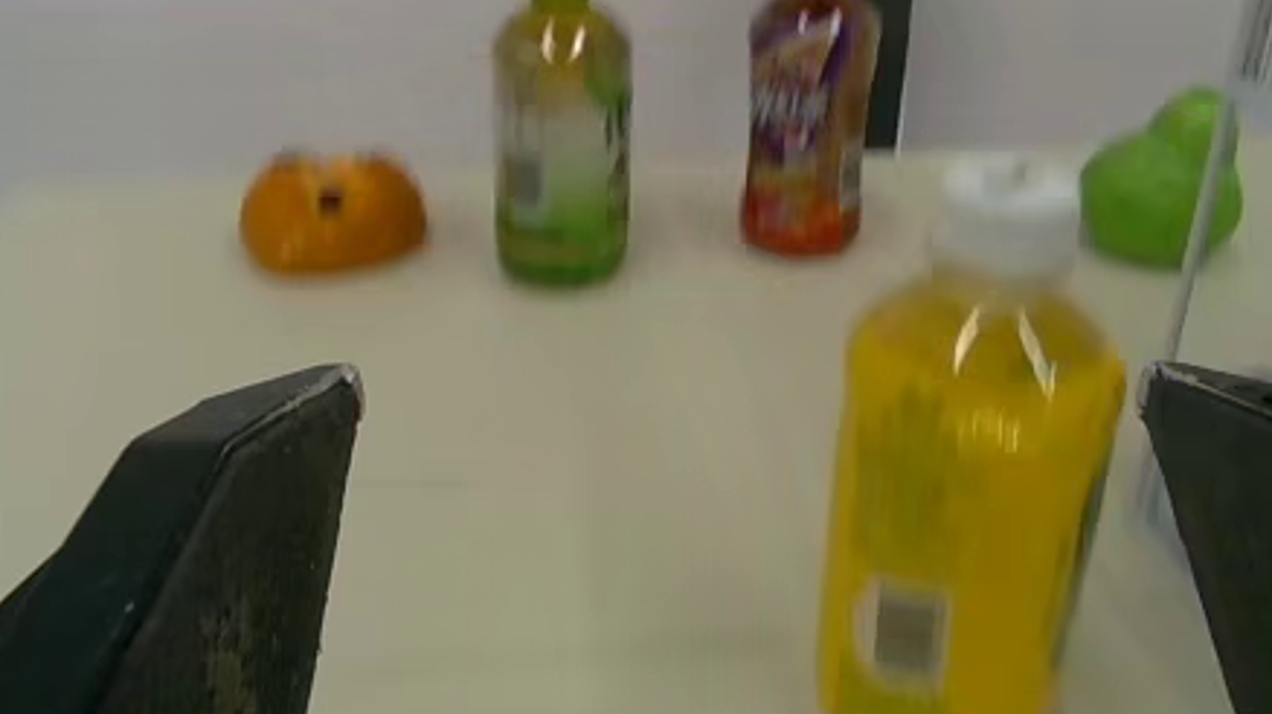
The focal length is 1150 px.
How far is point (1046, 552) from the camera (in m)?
0.248
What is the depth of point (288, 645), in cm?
8.1
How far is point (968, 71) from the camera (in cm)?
83.4
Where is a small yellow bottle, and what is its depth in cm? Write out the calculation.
Pixel: (965, 477)
Edges: (840, 439), (1101, 497)
Span in the image = sqrt((1101 - 840)**2 + (497 - 439)**2) = 267 px
True span ~ 5.8 cm
Depth = focal length * true span / span in the image = 1150 * 5.8 / 267 = 25.0 cm
